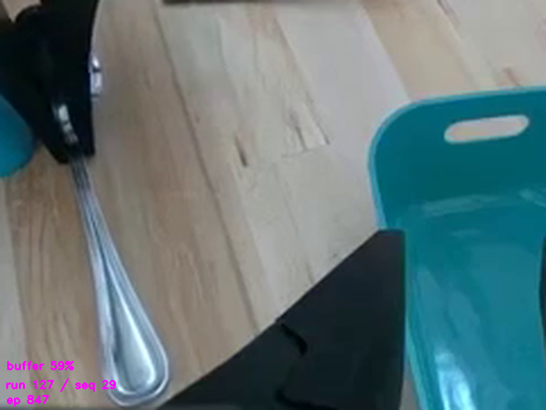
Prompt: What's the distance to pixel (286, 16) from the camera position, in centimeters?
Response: 36.5 centimetres

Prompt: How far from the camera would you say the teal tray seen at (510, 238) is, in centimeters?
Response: 29.6 centimetres

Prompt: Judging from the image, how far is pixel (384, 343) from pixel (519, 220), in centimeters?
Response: 23.9 centimetres

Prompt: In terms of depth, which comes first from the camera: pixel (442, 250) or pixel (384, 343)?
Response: pixel (384, 343)

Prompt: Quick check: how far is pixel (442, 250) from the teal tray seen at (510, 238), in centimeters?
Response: 2.9 centimetres

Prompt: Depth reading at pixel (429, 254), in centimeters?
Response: 29.4 centimetres

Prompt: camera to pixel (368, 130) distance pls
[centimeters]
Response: 32.9 centimetres

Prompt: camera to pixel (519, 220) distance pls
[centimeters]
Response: 29.9 centimetres

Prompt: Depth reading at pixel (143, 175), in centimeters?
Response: 32.2 centimetres

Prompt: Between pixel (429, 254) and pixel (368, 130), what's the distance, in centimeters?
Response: 6.7 centimetres

